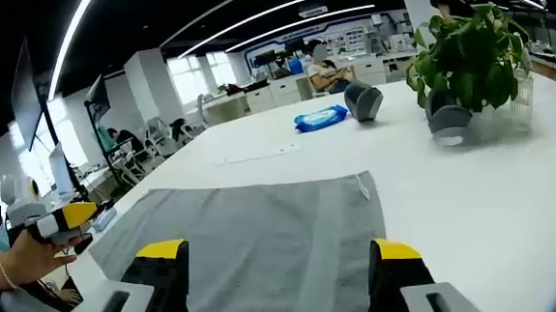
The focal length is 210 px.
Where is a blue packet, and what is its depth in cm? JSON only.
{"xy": [316, 120], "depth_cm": 64.3}
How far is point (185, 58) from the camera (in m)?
5.223
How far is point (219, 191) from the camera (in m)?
0.478
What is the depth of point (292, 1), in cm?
405.6
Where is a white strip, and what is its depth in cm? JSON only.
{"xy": [368, 6], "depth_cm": 449.9}
